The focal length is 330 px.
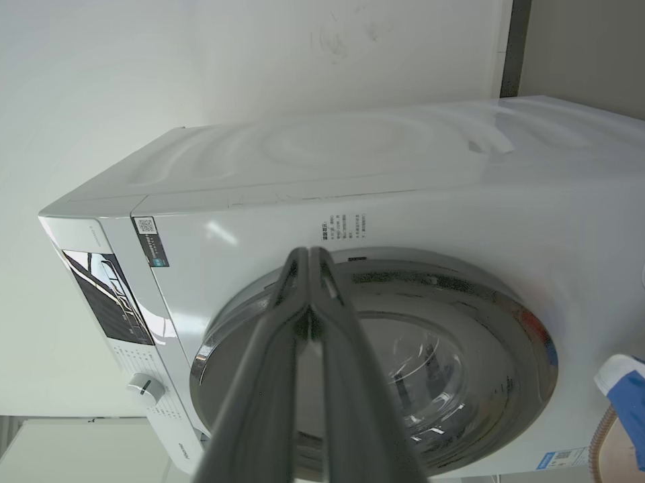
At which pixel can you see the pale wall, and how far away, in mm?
(45,100), 808 mm

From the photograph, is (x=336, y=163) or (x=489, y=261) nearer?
(x=489, y=261)

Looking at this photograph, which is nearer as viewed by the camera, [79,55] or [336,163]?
[336,163]

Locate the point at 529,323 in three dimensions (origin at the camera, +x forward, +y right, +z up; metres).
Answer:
(0.370, 0.223, -0.089)

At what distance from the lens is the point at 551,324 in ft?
1.44

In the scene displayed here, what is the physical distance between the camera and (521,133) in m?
0.49

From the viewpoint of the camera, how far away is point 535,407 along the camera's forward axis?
45.8 centimetres

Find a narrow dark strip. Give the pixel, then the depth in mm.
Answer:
[509,46], 797 mm

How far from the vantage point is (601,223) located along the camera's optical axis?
0.37 m

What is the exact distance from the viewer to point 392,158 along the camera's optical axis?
43.2 cm

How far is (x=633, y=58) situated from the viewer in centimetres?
53.1

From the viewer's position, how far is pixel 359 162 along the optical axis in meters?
0.43

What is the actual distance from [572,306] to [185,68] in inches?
35.52

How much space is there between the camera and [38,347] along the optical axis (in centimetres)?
124.3

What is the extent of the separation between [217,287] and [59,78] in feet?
2.68

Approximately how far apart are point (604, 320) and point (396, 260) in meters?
0.32

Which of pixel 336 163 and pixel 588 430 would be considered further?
pixel 588 430

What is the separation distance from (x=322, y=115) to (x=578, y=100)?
20.11 inches

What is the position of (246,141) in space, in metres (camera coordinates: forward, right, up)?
(0.597, -0.140, 0.183)
